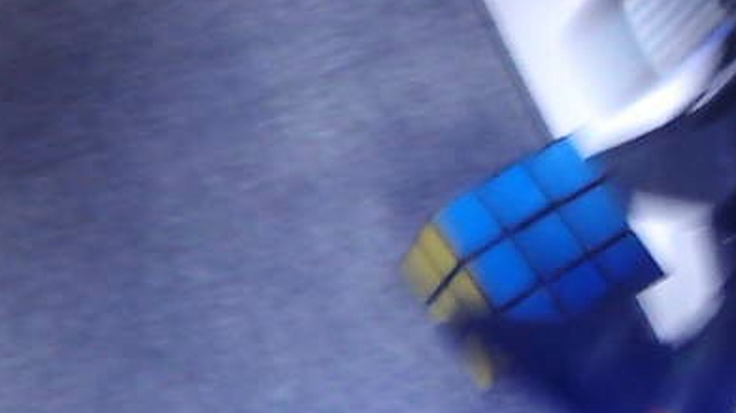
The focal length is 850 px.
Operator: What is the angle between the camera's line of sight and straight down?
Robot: 23°
